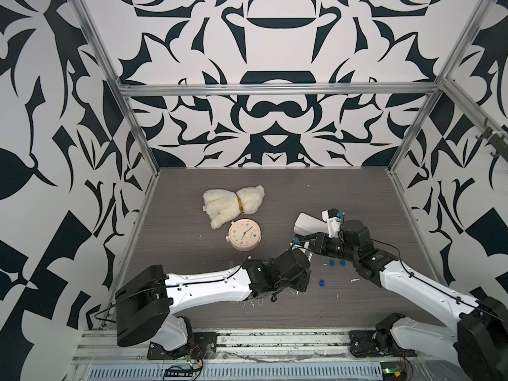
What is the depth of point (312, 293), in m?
0.859
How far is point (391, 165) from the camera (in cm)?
125.9
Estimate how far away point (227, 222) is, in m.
1.012
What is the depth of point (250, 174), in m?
1.231
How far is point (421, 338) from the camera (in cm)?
56.2
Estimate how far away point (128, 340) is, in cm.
43.0
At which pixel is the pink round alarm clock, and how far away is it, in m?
(244, 234), 0.969 m
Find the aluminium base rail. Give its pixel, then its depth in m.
(318, 348), 0.756 m
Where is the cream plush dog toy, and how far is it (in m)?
(221, 206), 0.964 m
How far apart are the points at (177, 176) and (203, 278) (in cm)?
83.4
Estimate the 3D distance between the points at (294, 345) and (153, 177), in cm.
98.3
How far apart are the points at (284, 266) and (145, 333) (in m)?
0.302
